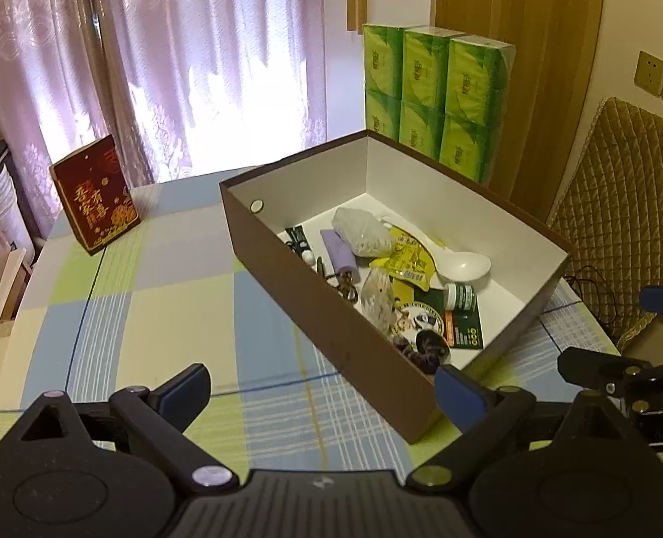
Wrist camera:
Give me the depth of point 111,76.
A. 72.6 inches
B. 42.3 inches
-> B. 42.3 inches
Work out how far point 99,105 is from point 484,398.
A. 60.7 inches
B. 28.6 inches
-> A. 60.7 inches
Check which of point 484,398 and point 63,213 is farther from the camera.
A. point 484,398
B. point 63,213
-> B. point 63,213
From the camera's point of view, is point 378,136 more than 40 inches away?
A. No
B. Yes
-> A. No
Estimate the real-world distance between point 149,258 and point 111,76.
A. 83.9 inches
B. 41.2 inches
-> B. 41.2 inches
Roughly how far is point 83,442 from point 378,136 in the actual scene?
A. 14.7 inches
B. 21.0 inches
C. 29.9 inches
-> B. 21.0 inches
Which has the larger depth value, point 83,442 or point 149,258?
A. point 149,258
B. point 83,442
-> A. point 149,258
